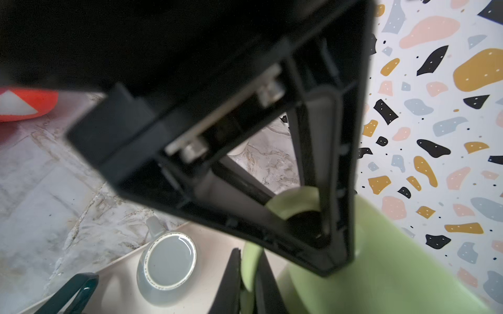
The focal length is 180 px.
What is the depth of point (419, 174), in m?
0.381
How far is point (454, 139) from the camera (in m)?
0.329
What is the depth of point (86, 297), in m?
0.210
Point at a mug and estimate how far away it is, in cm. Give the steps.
Pixel: (166, 264)
Edges: (140, 258), (195, 268)
Size in pixels = sqrt((195 - 140)^2 + (268 - 258)^2) = 56 px
Physical size ≈ 5.9 cm
Depth = focal length * physical size / size in pixels = 180 * 5.9 / 56 = 19.0 cm
